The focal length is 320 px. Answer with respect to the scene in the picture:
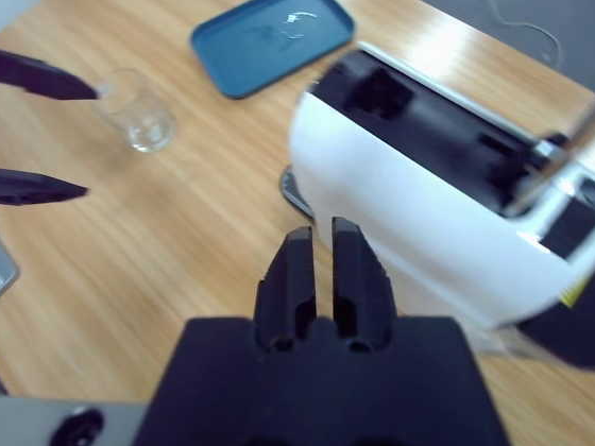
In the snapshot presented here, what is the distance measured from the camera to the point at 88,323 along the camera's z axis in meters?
0.398

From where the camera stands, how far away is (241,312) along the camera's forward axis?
37.7 cm

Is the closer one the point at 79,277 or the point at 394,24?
the point at 79,277

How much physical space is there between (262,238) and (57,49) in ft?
1.753

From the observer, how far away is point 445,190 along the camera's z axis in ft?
0.562

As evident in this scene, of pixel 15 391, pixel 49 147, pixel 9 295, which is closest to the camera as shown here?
pixel 15 391

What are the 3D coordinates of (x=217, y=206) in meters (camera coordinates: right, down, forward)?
(-0.107, -0.022, 0.436)

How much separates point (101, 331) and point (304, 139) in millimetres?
354

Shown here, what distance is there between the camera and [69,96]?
0.925 feet

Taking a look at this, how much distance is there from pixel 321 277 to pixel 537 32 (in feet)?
5.868

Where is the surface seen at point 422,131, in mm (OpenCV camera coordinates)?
(73, -53, 182)

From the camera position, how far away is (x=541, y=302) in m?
0.158

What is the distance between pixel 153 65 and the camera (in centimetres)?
54.8

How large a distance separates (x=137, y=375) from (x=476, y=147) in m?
0.408

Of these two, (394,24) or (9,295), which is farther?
(394,24)

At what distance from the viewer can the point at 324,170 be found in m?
0.218

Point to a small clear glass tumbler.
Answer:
(143, 112)

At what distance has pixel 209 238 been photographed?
0.419 metres
